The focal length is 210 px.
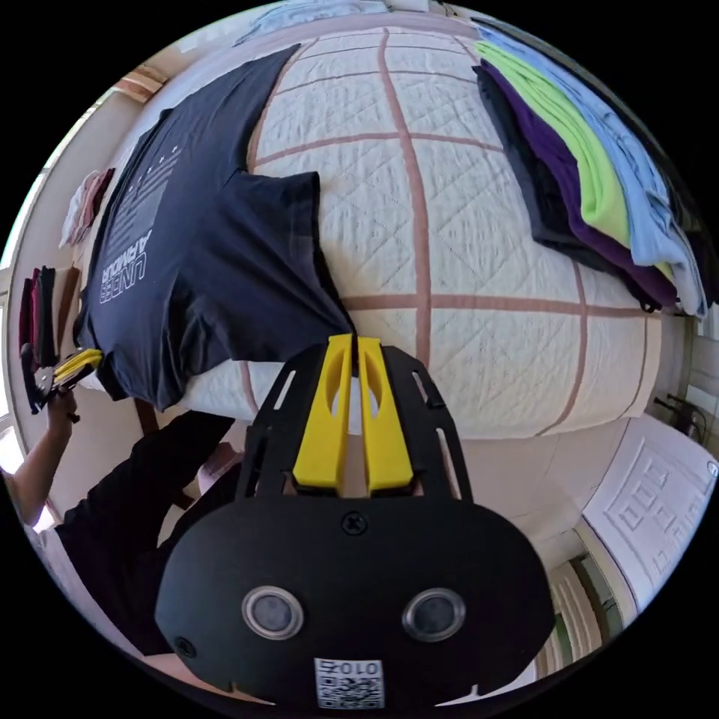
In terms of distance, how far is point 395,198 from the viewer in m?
0.14

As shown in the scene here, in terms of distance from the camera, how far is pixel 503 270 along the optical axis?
0.14 metres

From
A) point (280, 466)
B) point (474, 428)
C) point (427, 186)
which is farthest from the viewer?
point (474, 428)

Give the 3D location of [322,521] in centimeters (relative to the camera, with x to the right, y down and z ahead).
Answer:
(-1.0, 4.0, 4.5)

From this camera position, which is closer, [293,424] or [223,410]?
[293,424]

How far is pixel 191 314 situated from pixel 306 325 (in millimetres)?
149

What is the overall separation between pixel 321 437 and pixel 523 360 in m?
0.18

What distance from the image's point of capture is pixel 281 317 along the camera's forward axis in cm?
17.1

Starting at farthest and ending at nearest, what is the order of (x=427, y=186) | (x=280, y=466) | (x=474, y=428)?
1. (x=474, y=428)
2. (x=427, y=186)
3. (x=280, y=466)

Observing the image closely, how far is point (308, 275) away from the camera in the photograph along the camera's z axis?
158mm

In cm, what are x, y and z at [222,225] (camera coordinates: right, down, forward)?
(-14.6, -14.9, 16.3)

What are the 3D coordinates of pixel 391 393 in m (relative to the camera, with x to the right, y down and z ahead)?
(0.013, 0.012, 0.088)

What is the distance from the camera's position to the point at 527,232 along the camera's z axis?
12.6 cm

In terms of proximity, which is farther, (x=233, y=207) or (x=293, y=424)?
(x=233, y=207)

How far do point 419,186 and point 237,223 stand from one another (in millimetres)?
177

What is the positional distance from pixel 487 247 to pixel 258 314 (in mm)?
206

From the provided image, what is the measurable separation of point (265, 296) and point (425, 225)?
5.84 inches

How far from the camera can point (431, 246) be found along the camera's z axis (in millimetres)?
146

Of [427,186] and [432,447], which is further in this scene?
[427,186]

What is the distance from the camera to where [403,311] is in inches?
6.33

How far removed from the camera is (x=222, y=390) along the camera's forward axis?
212mm

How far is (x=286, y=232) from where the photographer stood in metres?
0.16
